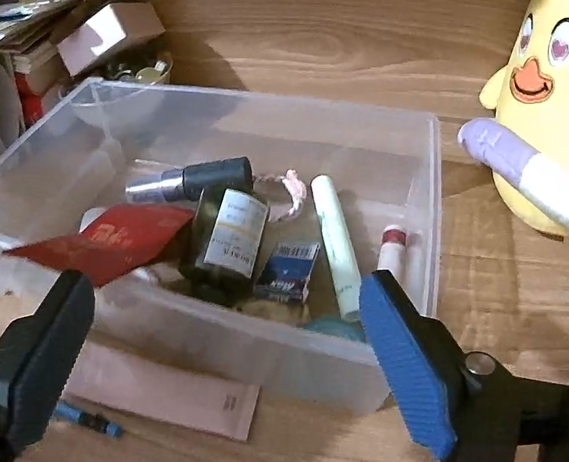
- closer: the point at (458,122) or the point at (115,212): The point at (115,212)
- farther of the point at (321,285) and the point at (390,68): The point at (390,68)
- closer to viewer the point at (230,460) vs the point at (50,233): The point at (230,460)
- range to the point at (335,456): 18.6 centimetres
